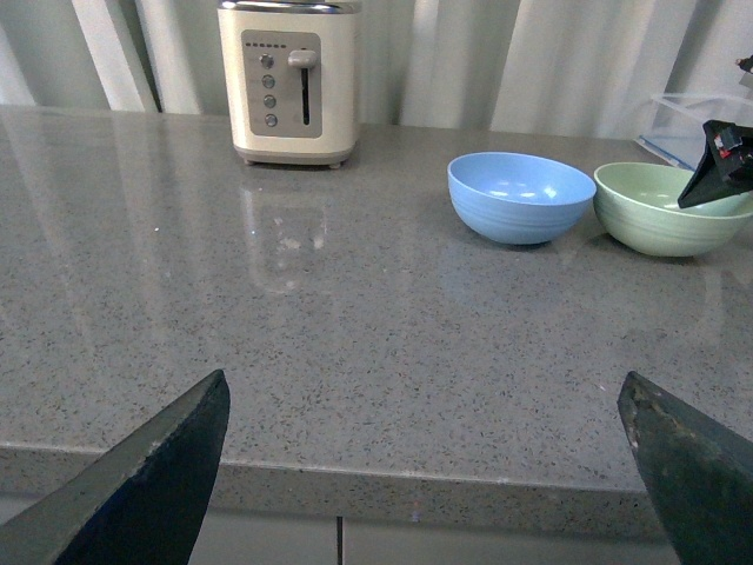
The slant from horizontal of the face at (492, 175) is 63 degrees.
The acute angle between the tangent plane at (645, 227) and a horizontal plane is 71 degrees.
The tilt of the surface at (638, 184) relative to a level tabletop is 54 degrees.
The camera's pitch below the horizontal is 32 degrees.
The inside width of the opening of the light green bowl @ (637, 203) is 4.7 in.
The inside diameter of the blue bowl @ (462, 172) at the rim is 5.0 in.
